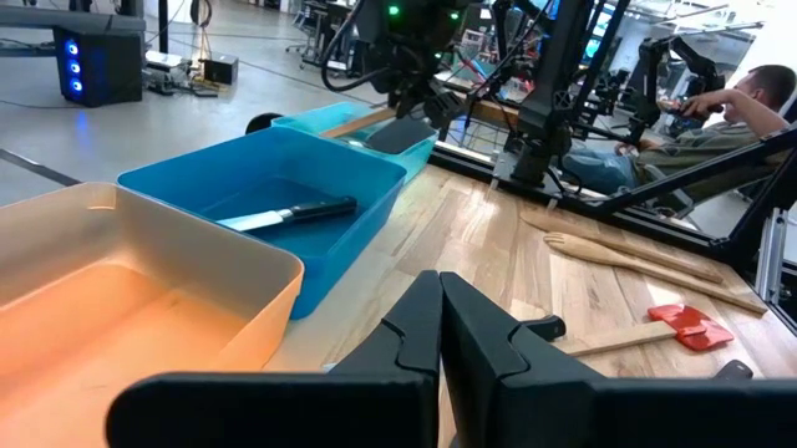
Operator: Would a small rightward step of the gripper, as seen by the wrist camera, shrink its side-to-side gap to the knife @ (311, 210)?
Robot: no
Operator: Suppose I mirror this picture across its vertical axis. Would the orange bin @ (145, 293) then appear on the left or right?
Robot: right
